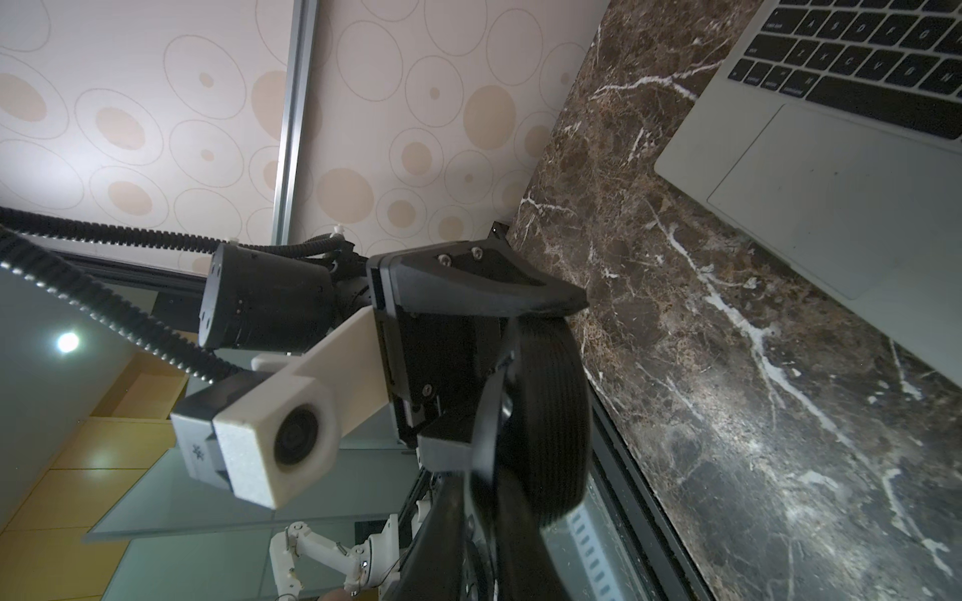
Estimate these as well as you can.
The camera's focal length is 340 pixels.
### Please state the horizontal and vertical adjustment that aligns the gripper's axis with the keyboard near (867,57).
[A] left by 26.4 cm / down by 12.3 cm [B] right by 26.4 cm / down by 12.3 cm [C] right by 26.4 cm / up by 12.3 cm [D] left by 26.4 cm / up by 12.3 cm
C

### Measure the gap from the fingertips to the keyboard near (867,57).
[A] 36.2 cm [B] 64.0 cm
A

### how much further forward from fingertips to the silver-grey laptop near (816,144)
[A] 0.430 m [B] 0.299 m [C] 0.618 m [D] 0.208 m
D

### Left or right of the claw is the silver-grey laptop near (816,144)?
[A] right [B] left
A

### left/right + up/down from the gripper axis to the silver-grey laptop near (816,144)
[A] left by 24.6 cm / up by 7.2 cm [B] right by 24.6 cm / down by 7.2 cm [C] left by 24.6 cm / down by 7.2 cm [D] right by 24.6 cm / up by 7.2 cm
D

